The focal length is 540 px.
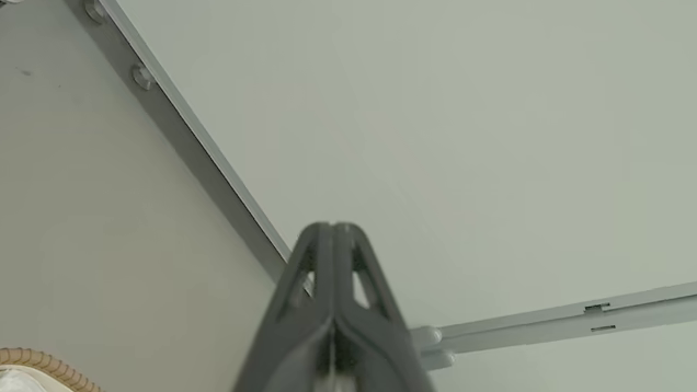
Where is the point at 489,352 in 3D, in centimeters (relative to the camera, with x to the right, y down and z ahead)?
(24.0, 26.5, 91.6)

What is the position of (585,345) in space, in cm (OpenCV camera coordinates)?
(38.0, 23.9, 86.9)

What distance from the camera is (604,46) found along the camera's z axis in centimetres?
57.1

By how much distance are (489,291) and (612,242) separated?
0.19 metres

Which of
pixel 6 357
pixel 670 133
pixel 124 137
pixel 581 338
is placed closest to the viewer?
pixel 6 357

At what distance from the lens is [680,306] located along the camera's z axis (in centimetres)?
78.9

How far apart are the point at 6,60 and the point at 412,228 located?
1.782ft

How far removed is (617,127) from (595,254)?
0.666 ft

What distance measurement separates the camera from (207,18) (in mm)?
618

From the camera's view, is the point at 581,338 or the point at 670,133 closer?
the point at 670,133

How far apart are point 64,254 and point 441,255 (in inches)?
19.76

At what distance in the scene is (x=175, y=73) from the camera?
67.0cm

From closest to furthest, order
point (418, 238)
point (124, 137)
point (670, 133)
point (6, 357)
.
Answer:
point (6, 357) < point (670, 133) < point (124, 137) < point (418, 238)

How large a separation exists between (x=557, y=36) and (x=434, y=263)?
14.31 inches

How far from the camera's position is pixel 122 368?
1.924 ft

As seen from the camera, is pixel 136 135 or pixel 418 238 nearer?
pixel 136 135

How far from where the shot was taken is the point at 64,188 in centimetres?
58.0

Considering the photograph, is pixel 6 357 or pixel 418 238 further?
pixel 418 238

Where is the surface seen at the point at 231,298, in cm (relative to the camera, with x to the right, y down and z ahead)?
(-17.5, 15.4, 79.6)

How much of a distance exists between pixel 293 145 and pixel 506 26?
29.5 cm

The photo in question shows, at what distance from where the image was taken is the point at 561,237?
74.0 cm

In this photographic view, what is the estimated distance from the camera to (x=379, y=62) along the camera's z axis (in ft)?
2.04

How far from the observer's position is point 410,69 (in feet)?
2.04
